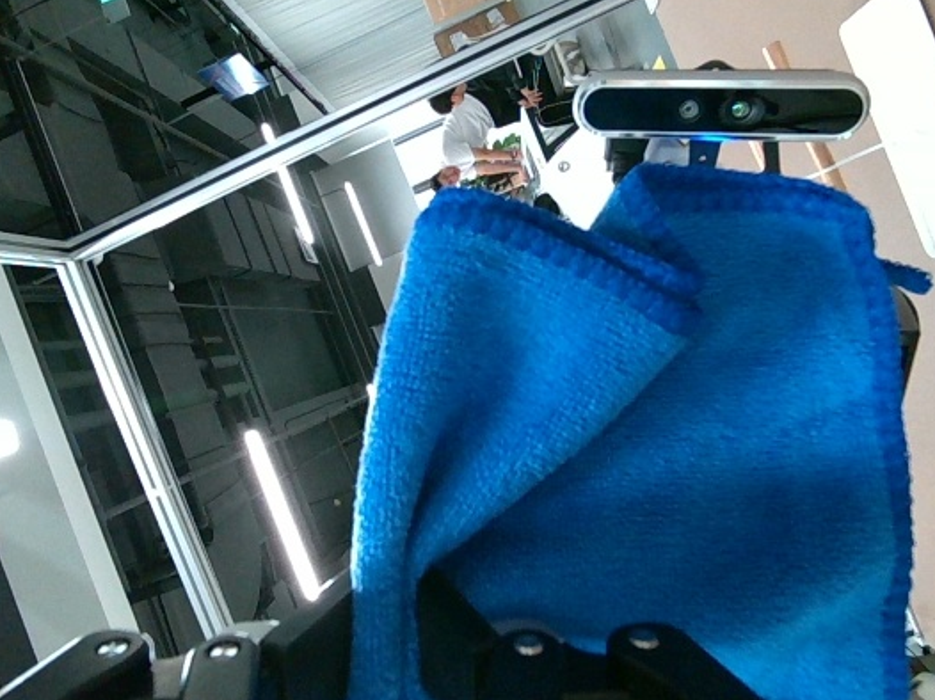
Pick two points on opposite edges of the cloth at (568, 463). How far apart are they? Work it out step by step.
Physical size ~ 12.3 cm
Endpoints: (361, 463), (905, 463)
Apparent size = 905 - 361 = 544 px
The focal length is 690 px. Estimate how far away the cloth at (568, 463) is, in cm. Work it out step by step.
Distance = focal length * physical size / apparent size = 690 * 12.3 / 544 = 15.6 cm
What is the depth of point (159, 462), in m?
1.388
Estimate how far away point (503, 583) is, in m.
0.159
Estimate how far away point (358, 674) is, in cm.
13.8
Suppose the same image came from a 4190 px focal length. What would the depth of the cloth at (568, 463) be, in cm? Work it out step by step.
Distance = focal length * physical size / apparent size = 4190 * 12.3 / 544 = 94.7 cm
